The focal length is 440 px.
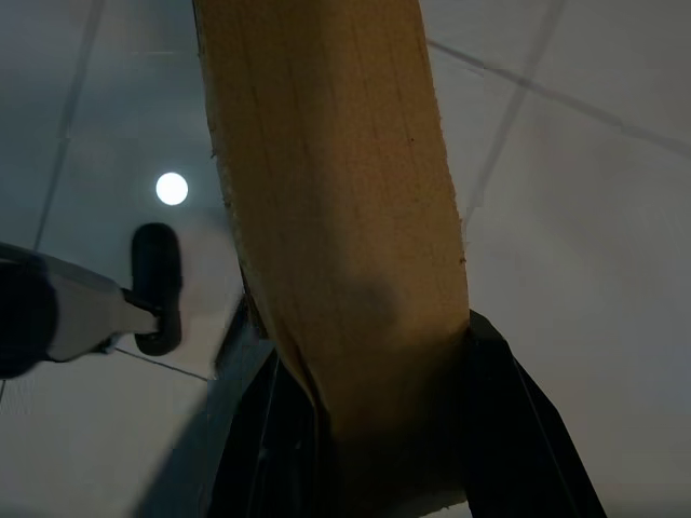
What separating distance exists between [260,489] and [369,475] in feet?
0.081

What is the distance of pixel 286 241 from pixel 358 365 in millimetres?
26

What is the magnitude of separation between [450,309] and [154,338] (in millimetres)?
542

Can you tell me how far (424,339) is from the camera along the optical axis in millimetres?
81

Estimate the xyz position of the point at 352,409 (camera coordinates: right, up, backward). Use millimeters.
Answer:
(1, -28, -78)

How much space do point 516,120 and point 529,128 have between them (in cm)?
2.4

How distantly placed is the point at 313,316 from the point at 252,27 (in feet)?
0.166

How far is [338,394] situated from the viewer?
0.077m

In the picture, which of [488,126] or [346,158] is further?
[488,126]

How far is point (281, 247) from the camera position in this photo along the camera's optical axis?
73mm

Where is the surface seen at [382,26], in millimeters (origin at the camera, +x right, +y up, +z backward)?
(7, 42, -81)

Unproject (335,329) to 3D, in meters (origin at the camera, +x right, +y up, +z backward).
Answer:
(-0.002, -0.013, -0.076)

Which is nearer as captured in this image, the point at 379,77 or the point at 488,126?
the point at 379,77

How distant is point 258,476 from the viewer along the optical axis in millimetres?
63

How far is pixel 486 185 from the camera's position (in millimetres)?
655

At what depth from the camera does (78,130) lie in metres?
0.610

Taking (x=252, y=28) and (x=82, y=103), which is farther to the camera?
(x=82, y=103)

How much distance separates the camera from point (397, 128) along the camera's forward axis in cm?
8.0

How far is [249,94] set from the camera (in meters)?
0.073

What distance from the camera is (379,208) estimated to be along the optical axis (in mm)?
78
